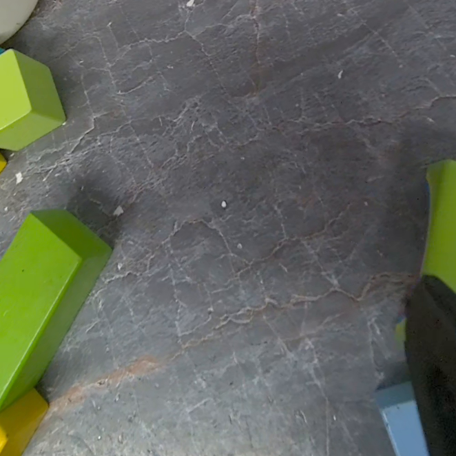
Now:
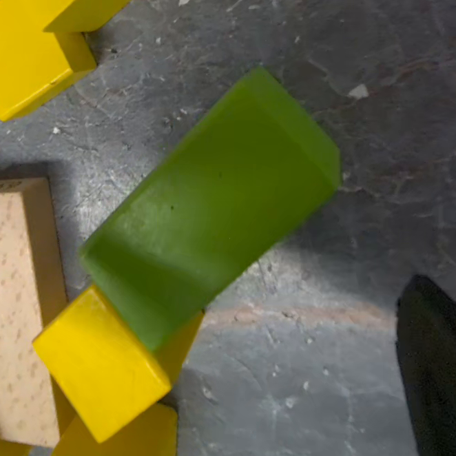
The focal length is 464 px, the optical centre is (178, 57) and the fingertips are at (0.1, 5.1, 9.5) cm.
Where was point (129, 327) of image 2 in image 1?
out of view
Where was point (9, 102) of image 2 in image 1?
out of view
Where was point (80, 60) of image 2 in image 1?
out of view
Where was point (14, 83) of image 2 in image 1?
out of view
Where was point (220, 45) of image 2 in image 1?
[41, 202]
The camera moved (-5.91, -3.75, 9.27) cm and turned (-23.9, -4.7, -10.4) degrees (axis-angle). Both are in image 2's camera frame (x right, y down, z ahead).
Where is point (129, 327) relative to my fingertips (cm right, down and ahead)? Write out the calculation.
In image 1: out of view, so can't triangulate
Depth: about 11.4 cm
Right of the camera: about -1.2 cm
Down from the camera: about 6.2 cm
From the fingertips = (right, down, depth) - fingertips = (-1.2, 6.2, 11.4) - (0.1, 5.1, 9.5) = (-1.3, 1.1, 1.9) cm
Between the fingers? no
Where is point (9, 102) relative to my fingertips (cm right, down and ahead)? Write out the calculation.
In image 1: out of view, so can't triangulate
Depth: about 13.9 cm
Right of the camera = (x - centre x) * depth / focal length = (9 - 178) * 13.9 / 464 = -5.1 cm
Down from the camera = (y - centre y) * depth / focal length = (102 - 57) * 13.9 / 464 = 1.3 cm
From the fingertips = (right, down, depth) - fingertips = (-5.1, 1.3, 13.9) - (0.1, 5.1, 9.5) = (-5.2, -3.8, 4.4) cm
Between the fingers? no
